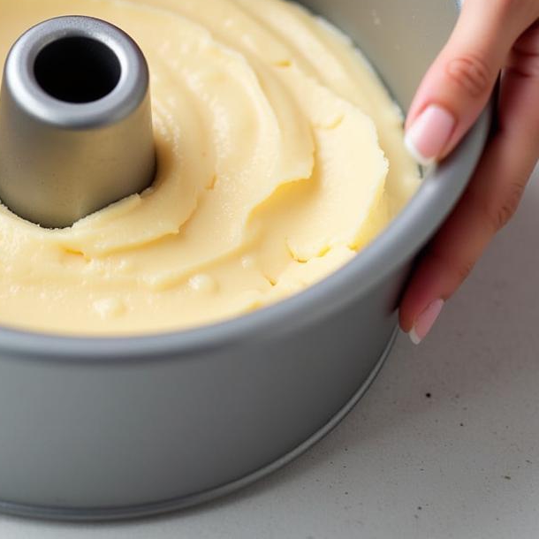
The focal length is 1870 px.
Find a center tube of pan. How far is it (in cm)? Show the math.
Position in the image: (72, 121)
Edge pixels: (51, 226), (91, 18)
Size in the image = √((91 − 51)² + (226 − 18)²) = 212 px
Physical size ≈ 6.3 cm
Distance from the camera = focal length × physical size / size in the image = 1870 × 6.3 / 212 = 55.6 cm
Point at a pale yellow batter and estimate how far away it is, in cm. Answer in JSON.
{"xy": [145, 254], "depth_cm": 56.2}
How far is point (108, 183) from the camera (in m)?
0.56
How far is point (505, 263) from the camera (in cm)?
60.2
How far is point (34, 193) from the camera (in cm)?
56.7
